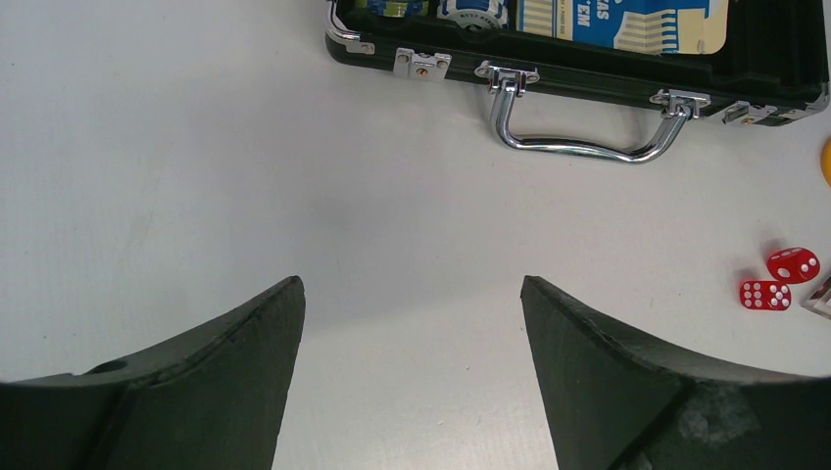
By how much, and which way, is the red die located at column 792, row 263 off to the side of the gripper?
23.1 centimeters right
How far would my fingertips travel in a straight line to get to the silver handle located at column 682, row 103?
19.8 centimeters
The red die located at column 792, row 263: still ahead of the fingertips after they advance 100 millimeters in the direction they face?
nope
